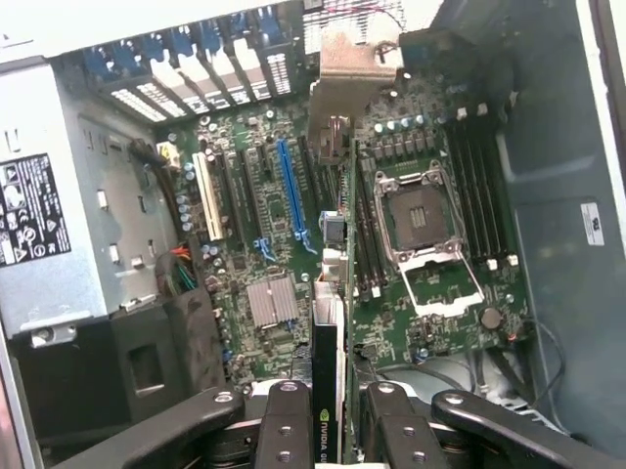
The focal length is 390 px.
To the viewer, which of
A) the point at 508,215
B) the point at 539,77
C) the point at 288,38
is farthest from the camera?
the point at 508,215

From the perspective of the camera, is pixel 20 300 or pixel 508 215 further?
pixel 508 215

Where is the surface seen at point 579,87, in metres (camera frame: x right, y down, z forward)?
(0.179, -0.102, 0.255)

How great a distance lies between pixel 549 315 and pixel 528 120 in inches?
6.93

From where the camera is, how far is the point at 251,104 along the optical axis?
0.38 meters

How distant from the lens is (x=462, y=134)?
1.236ft

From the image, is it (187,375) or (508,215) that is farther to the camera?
(508,215)

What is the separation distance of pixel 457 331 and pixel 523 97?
22.5 cm

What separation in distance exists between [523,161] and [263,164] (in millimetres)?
240

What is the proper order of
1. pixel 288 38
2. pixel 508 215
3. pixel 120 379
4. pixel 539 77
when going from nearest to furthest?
pixel 120 379 → pixel 288 38 → pixel 539 77 → pixel 508 215

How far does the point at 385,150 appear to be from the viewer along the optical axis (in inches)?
14.83

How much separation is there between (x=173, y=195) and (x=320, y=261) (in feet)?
0.53

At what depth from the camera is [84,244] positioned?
0.24 meters

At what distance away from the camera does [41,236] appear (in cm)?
24.1

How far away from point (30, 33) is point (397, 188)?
0.30 m

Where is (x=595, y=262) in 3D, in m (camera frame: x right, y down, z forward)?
(0.205, 0.017, 0.276)

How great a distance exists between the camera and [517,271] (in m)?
0.38

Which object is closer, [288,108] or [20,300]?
[20,300]

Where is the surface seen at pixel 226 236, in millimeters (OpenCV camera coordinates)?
(-85, -2, 385)

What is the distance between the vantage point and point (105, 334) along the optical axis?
24.0cm

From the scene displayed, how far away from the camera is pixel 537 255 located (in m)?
0.35

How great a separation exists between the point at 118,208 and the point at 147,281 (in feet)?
0.20

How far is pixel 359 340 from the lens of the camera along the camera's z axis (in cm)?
38.6
